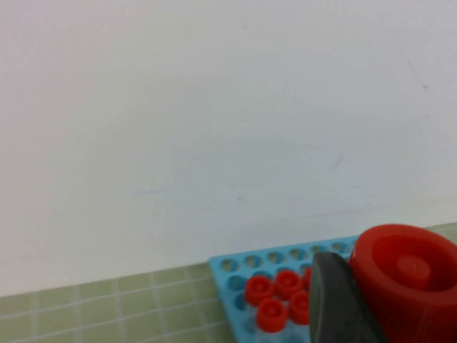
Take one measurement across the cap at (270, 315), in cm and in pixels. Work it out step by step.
Physical span ≈ 3.1 cm
Edge pixels: (256, 315), (287, 315)
Apparent span = 287 - 256 = 31 px
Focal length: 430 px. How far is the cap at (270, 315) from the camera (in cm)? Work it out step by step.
Distance from the camera = focal length · physical span / apparent span = 430 · 3.1 / 31 = 43.0 cm
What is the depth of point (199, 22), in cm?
48.1
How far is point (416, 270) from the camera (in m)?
0.106
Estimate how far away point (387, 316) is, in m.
0.099
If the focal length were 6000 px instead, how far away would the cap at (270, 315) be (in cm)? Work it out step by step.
Distance from the camera = focal length · physical span / apparent span = 6000 · 3.1 / 31 = 600.0 cm
